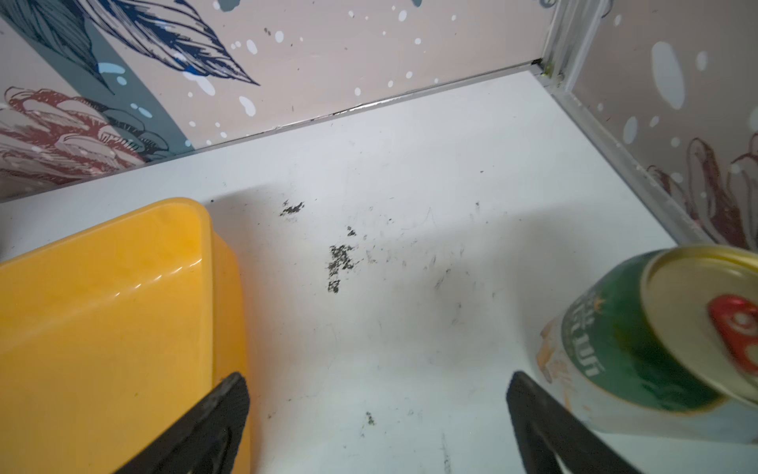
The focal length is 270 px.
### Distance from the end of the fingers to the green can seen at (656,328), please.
3.9 inches

